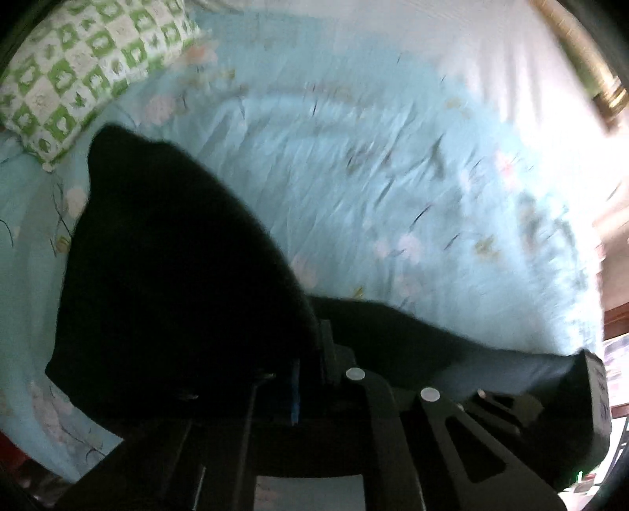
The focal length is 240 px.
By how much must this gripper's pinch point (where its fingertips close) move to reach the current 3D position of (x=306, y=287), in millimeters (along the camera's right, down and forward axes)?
(-3, -16, 69)

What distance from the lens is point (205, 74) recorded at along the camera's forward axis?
23.8 centimetres

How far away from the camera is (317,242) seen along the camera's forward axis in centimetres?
21.2

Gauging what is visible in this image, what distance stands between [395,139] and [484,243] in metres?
0.183

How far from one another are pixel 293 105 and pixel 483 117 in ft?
1.279

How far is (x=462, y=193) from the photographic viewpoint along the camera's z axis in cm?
27.8

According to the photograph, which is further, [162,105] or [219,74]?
[219,74]

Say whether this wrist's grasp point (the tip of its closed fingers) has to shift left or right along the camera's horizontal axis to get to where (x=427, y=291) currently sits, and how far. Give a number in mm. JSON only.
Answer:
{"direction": "right", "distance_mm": 120}

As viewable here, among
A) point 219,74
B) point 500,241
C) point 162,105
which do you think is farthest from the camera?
point 500,241

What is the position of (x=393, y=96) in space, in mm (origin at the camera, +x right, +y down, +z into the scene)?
(127, -255, 290)

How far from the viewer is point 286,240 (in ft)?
0.677

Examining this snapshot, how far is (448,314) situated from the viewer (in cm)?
22.3

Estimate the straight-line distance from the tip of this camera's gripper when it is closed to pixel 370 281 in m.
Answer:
0.102

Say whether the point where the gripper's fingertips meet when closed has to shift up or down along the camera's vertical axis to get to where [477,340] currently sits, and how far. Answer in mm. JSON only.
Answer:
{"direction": "down", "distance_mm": 53}

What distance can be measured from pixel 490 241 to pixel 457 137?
0.588 ft

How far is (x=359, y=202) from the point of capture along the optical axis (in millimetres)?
234

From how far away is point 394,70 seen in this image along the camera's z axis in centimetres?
29.5

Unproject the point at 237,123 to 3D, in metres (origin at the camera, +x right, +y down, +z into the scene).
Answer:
(-0.079, -0.155, 0.226)

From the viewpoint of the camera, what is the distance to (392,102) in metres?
0.288

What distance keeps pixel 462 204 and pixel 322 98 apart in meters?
0.232

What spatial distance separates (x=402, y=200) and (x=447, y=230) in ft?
0.224

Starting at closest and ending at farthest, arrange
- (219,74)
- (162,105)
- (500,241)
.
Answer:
(162,105) → (219,74) → (500,241)

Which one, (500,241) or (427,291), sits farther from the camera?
(500,241)

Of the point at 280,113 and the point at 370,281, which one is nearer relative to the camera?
the point at 370,281

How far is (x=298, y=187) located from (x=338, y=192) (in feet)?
0.132

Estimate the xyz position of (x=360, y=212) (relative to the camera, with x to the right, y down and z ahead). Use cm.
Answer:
(5.0, -5.0, 23.1)

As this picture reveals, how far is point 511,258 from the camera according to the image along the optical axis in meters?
0.278
